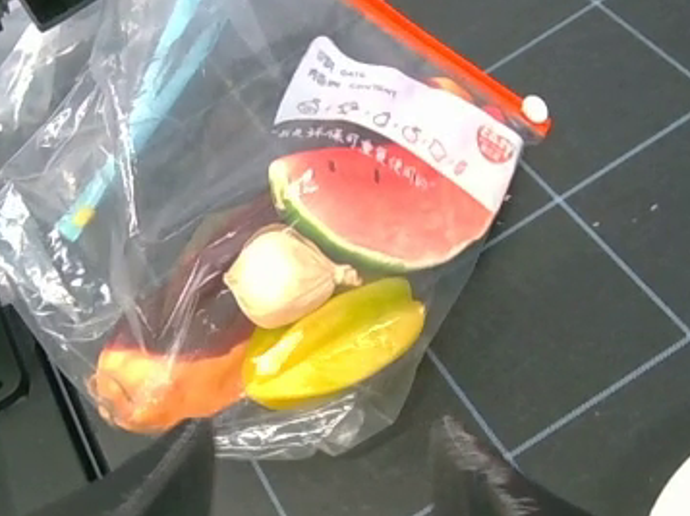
Q1. the depth at the peach ball?
A1. 33.0 cm

Q2. the depth at the watermelon slice?
A2. 35.1 cm

Q3. the depth at the bag?
A3. 33.7 cm

Q4. To pick up the peach ball, how wide is it across?
A4. 4.4 cm

